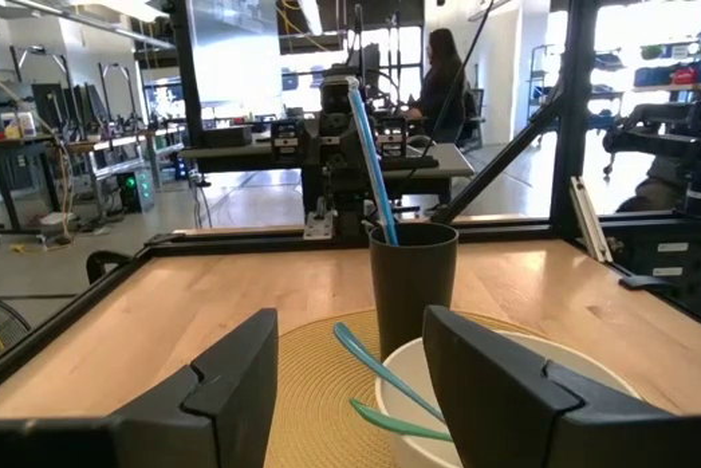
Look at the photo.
Question: Robot self-check: advance 5 cm in gripper direction; still short of the white bowl at (428, 456)?
Answer: Yes

Question: In the direction the fingers point, how far is the cup at (413, 267) ahead of the jaws in centimetres? Tell me briefly.
Answer: Approximately 23.2 cm.

Question: Figure out the distance from the fingertips to the green utensil at (382, 421). (in centimetres) Tell me briefly.
Answer: That's about 14.5 cm.

Question: Need to know: does aligning with the cup at (413, 267) require a leftward move of the jaws?
Answer: No

Question: Is the white bowl at (428, 456) leftwards compared to the claw?
Answer: No

Question: Which direction, up or down in its own view, must the hand go to point right at the white bowl at (428, 456)? Tell me briefly.
Answer: Should be down.

